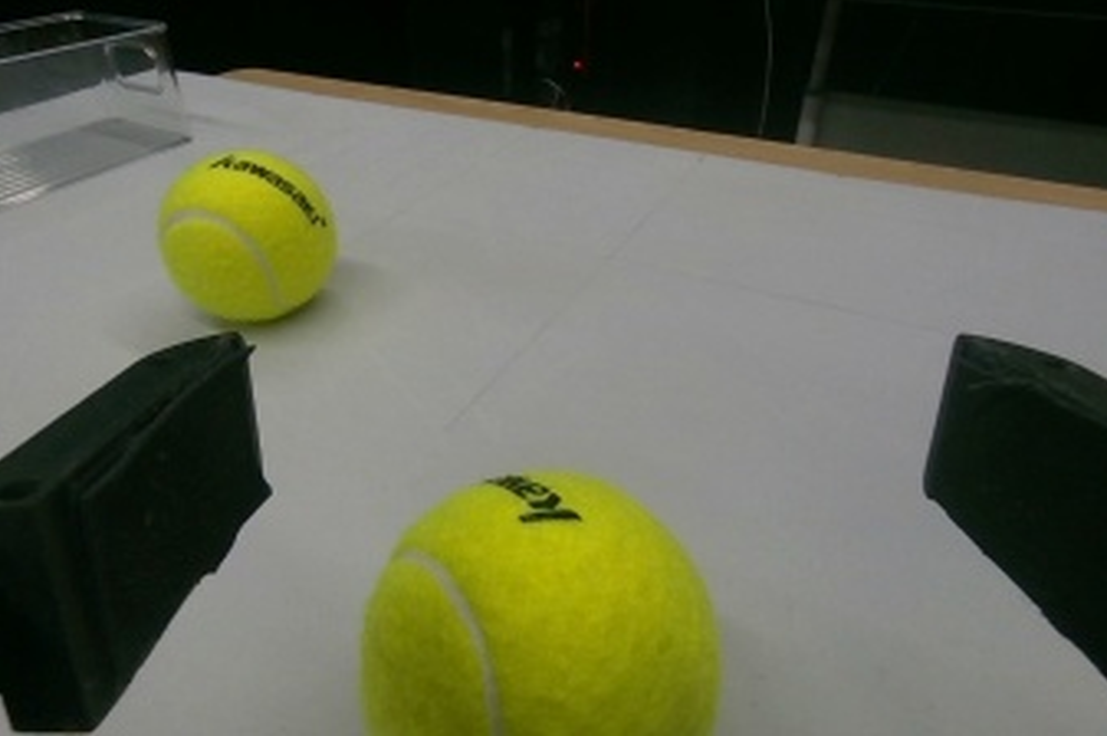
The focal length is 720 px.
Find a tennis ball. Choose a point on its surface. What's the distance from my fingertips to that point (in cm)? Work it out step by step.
Where the fingertips would meet: pixel (590, 383), depth ≈ 11.2 cm
Tennis ball: pixel (543, 632), depth ≈ 10.3 cm
Forward = object depth − fingertip depth = 10.3 − 11.2 = -0.9 cm
Right of the fingertips ≈ -0.7 cm
Down from the fingertips ≈ 3.6 cm
Distance = √(forward² + right² + down²) = √((-0.9)² + (-0.7)² + 3.6²) = 3.8 cm
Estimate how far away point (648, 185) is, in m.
0.402
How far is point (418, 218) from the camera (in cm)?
36.8
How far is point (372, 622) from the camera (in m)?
0.120
